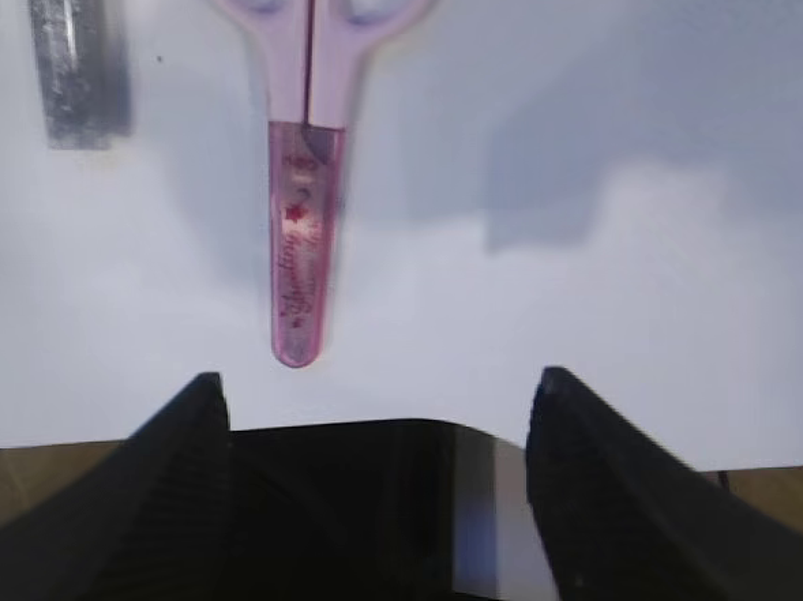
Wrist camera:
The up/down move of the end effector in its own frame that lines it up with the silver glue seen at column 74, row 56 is 4.9 cm up.
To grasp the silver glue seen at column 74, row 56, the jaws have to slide left.
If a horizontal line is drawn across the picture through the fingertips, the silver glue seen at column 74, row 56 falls above it.
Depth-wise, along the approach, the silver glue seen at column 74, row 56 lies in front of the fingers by 6.2 cm.
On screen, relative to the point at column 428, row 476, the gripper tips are higher.
